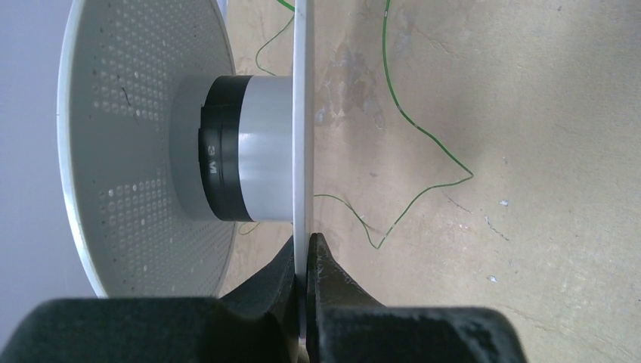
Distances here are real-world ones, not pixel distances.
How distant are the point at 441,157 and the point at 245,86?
0.224 meters

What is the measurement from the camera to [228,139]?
136 mm

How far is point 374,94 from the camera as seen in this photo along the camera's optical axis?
357mm

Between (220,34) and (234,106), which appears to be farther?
(220,34)

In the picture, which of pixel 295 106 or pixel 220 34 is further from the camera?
pixel 220 34

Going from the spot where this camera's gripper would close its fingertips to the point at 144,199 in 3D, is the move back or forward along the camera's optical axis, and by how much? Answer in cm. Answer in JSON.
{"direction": "back", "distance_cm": 2.9}

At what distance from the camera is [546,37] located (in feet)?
0.808

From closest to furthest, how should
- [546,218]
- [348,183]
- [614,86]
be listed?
[614,86]
[546,218]
[348,183]

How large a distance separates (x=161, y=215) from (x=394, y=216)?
267mm

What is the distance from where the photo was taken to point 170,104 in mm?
137

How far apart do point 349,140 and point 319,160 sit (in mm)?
56

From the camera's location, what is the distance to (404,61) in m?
0.328

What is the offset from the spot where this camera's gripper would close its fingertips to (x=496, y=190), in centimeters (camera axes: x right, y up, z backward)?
(15.7, 2.0, -13.4)

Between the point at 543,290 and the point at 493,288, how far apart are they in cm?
4.0

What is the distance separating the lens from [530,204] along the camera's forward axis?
266 millimetres

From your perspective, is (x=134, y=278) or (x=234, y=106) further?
(x=234, y=106)

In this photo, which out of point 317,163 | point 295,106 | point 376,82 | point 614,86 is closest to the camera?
point 295,106

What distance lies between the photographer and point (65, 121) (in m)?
0.086

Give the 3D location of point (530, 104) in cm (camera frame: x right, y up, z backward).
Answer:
(16.5, 6.4, -25.8)

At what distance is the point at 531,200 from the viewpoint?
265 mm

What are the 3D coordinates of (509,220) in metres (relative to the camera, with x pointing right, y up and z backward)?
(0.159, -0.031, -0.277)

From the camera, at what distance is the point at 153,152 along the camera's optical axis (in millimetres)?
124

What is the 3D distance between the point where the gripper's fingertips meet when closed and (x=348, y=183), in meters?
0.252

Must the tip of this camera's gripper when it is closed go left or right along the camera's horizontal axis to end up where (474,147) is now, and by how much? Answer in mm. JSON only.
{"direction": "right", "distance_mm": 142}

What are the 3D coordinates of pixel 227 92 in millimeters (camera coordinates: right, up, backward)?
(-43, 41, -144)

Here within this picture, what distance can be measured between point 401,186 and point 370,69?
0.438 ft
